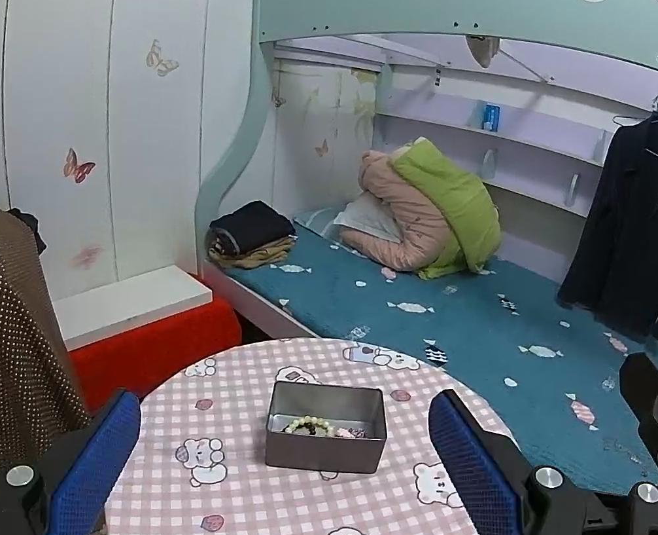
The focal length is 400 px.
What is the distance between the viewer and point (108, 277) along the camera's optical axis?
1.417 meters

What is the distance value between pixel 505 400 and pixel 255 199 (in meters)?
1.353

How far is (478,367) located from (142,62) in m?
1.534

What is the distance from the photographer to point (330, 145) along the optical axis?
6.708 feet

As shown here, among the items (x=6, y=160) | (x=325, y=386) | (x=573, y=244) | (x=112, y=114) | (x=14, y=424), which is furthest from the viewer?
(x=573, y=244)

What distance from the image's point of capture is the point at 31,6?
2.736 feet

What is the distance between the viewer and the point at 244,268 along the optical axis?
1550mm

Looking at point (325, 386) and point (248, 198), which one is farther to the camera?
point (248, 198)

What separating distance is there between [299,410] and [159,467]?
0.674 ft

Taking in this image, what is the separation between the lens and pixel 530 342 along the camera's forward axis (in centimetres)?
125.8

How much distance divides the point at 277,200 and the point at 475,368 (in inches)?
48.20

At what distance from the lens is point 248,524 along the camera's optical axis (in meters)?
0.368

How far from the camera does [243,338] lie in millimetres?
1656

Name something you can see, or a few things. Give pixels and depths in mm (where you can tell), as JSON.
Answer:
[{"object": "pale bead bracelet", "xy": [309, 426]}, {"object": "teal mattress", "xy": [513, 334], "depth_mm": 1298}, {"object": "dark jacket", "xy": [638, 230]}, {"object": "red stool", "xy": [154, 348], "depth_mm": 1268}]

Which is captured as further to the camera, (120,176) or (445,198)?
(445,198)

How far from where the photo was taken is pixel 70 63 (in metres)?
1.029

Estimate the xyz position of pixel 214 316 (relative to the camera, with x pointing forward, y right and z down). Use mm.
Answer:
(1427, -417, 179)

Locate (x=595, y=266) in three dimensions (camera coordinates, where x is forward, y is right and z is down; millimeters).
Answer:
(1391, 1103, -15)
